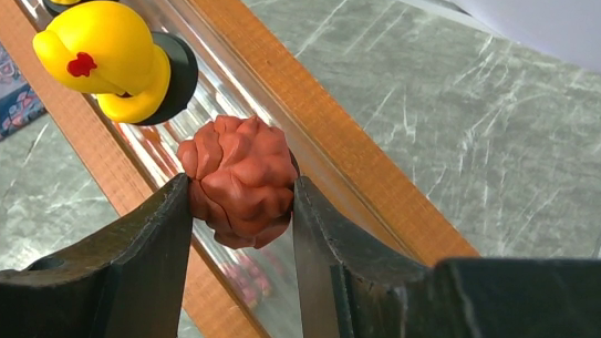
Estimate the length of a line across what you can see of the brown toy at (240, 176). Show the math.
True span ≈ 4.4 cm
Edge pixels: (226, 116), (257, 248)
Apparent span = √((257 − 226)² + (248 − 116)²) = 136 px
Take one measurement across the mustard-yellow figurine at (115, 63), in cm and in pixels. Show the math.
True span ≈ 3.2 cm
Edge pixels: (94, 93), (145, 23)
Apparent span = √((145 − 94)² + (93 − 23)²) = 87 px
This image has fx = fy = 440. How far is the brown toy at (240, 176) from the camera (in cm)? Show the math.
Distance from the camera = focal length × true span ÷ apparent span = 440 × 4.4 ÷ 136 = 14.2 cm
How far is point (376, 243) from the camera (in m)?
0.088
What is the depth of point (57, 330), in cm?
5.4
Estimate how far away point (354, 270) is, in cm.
6.9
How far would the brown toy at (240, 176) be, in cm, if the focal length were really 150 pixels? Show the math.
Distance from the camera = focal length × true span ÷ apparent span = 150 × 4.4 ÷ 136 = 4.9 cm
